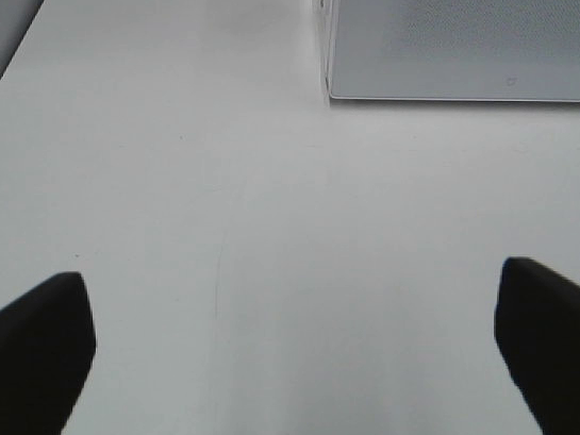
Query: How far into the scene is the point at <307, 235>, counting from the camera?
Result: 17 inches
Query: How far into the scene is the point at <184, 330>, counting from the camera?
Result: 15 inches
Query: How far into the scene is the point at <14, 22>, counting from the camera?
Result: 24 inches
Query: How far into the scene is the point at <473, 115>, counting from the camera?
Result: 21 inches
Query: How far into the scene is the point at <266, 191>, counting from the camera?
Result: 18 inches
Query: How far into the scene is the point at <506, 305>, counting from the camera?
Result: 5 inches
